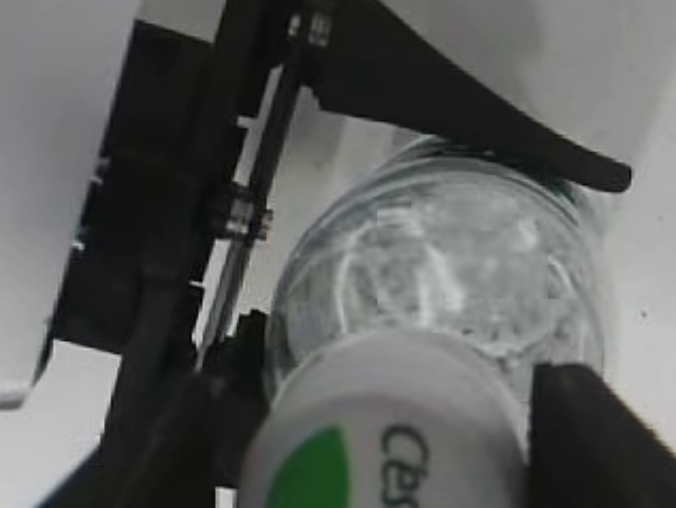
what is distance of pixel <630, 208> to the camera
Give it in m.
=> It's 0.261 meters away.
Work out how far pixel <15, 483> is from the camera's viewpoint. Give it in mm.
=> Roughly 333 millimeters from the viewpoint.
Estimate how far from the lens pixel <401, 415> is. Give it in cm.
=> 10.6 centimeters.
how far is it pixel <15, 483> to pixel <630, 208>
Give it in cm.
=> Around 20.5 centimeters, point to point.
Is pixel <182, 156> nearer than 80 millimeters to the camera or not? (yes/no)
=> No
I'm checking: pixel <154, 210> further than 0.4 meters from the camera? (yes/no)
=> No
